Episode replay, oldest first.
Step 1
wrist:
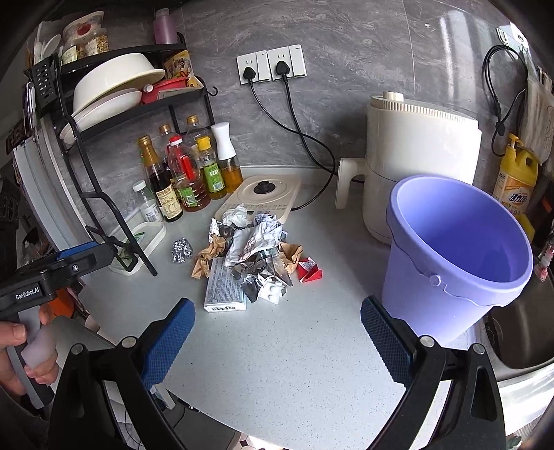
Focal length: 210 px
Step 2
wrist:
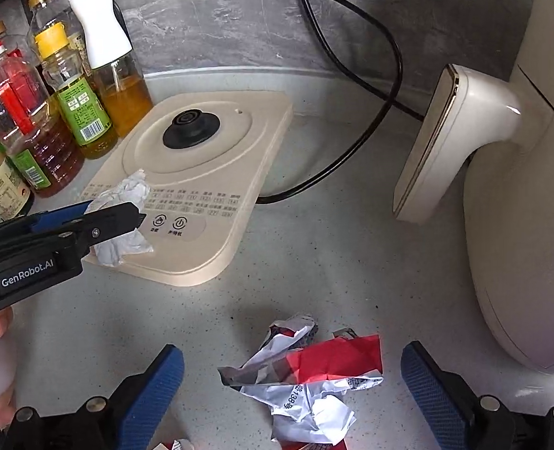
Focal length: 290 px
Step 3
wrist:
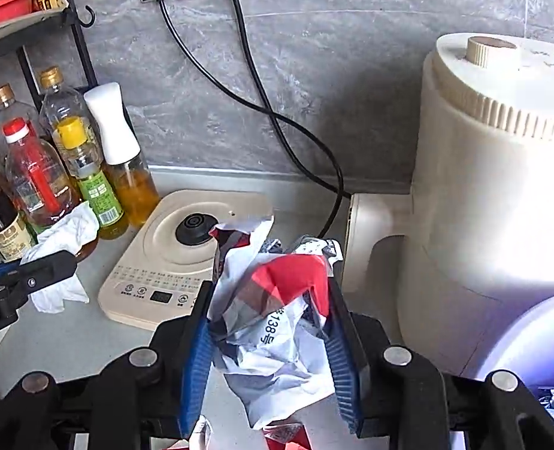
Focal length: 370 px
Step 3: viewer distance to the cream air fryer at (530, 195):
15.4 centimetres
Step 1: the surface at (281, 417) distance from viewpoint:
18.2 centimetres
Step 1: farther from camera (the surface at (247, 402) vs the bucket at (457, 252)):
The bucket at (457, 252)
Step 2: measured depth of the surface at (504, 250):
12.8 centimetres
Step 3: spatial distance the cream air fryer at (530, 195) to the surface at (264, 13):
32.2 centimetres
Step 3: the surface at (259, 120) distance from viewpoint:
44.2 centimetres
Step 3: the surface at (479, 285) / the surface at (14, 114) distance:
57.5 centimetres
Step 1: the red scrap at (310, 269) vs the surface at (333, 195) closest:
The red scrap at (310, 269)
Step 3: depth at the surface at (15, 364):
34.2 centimetres
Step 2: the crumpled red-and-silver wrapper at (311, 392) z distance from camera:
10.0 centimetres
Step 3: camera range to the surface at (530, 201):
15.6 centimetres
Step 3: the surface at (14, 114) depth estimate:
41.0 centimetres
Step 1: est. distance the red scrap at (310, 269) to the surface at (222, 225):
19.3 centimetres
